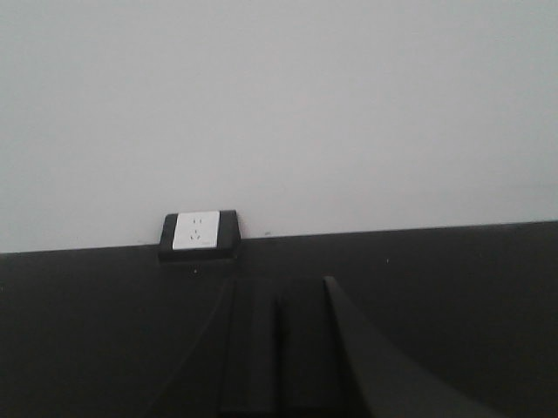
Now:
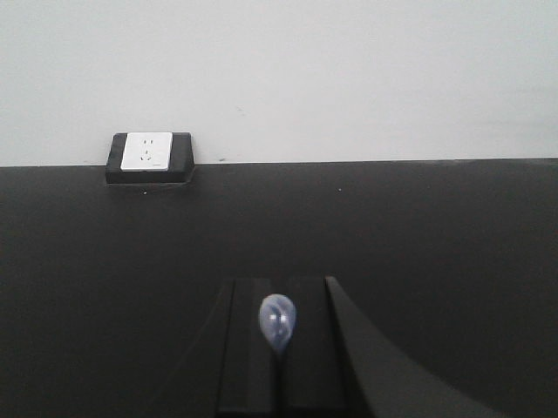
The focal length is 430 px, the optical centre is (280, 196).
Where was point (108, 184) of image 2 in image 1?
[160, 263]
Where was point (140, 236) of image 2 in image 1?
[192, 318]
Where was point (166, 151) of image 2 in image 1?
[214, 229]
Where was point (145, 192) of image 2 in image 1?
[195, 270]
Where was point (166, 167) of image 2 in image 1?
[214, 244]
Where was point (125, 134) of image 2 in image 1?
[175, 215]
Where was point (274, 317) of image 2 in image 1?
moved
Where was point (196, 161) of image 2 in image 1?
[243, 236]
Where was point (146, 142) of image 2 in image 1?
[195, 221]
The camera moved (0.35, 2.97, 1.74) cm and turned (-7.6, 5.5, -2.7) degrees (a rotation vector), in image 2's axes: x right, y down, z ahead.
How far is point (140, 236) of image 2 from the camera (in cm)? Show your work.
In image 1: (192, 318)
Lens distortion: small
Without the rotation = (192, 318) rotated by (7.6, -5.5, 2.7) degrees = (147, 255)
Parallax in y = 255 − 236 = 19 px
Pixels from centre = 255 − 196 = 59 px
Depth = (focal length × move down − pixels from centre × move ahead) / parallax = (430 × 2.97 − 59 × 1.74) / 19 = (1277.1 − 102.66) / 19 = 1174.44 / 19 = 61.8 cm
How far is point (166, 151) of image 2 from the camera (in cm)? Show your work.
In image 1: (214, 229)
Lens distortion: small
Without the rotation = (214, 229) rotated by (7.6, -5.5, 2.7) degrees = (171, 168)
Parallax in y = 168 − 151 = 17 px
Pixels from centre = 168 − 196 = -28 px
Depth = (focal length × move down − pixels from centre × move ahead) / parallax = (430 × 2.97 − (-28) × 1.74) / 17 = (1277.1 − (-48.72)) / 17 = 1325.82 / 17 = 78.0 cm
